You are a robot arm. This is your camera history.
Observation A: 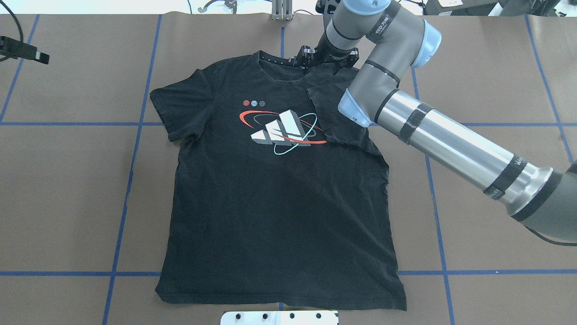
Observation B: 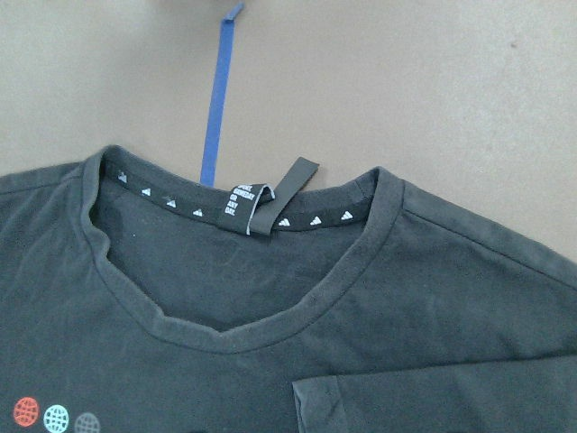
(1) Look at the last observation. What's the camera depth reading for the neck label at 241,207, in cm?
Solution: 25.7 cm
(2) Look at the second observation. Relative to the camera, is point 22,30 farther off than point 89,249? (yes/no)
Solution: yes
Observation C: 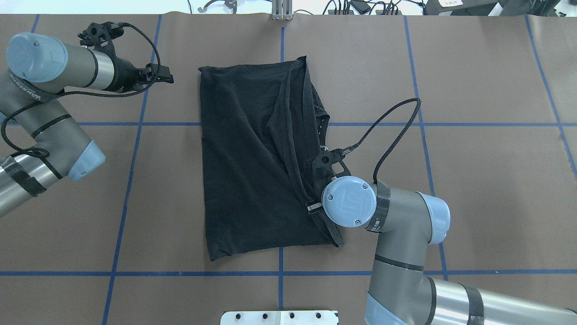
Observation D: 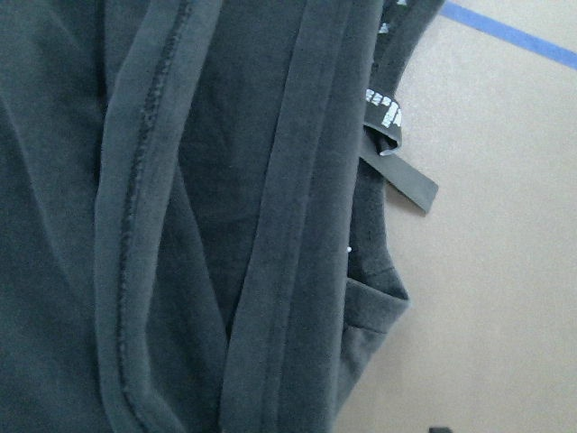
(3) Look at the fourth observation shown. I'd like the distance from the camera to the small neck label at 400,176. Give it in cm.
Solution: 19.2 cm
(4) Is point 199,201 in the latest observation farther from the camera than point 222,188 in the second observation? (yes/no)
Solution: no
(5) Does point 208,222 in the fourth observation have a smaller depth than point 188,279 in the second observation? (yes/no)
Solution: yes
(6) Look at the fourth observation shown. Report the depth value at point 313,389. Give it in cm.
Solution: 15.4 cm
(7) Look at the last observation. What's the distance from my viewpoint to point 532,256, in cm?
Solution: 19.4 cm
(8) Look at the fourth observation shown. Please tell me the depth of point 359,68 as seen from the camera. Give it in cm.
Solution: 19.1 cm
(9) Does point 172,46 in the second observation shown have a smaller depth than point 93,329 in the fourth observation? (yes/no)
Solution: no
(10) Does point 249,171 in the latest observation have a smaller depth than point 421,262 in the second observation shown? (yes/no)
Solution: yes
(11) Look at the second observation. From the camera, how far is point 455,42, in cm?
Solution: 26.2 cm
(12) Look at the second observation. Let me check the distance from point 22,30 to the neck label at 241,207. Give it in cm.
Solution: 24.0 cm
